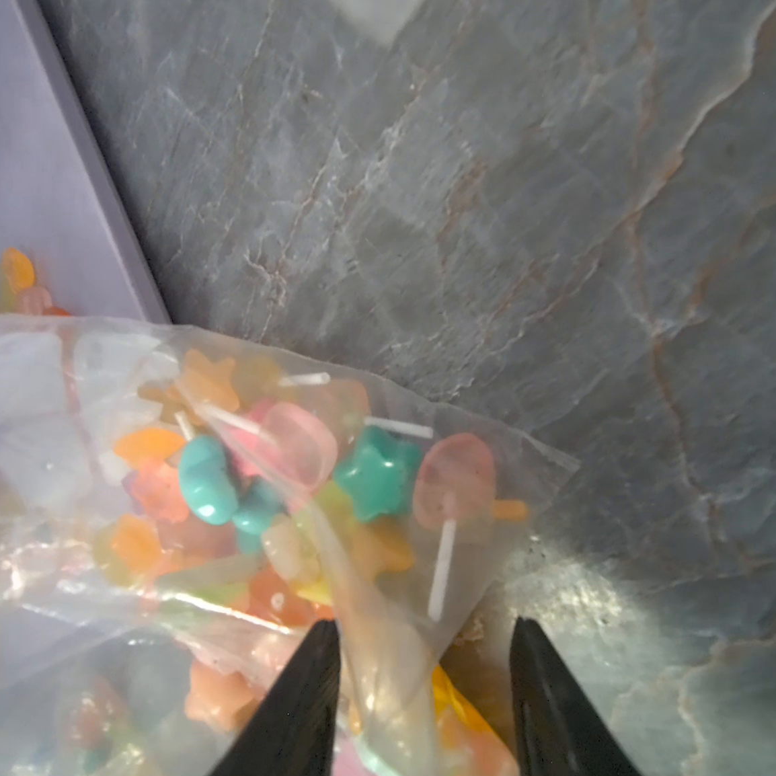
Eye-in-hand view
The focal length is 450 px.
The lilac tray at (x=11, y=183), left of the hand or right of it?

left

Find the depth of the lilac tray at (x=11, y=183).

approximately 0.228 m

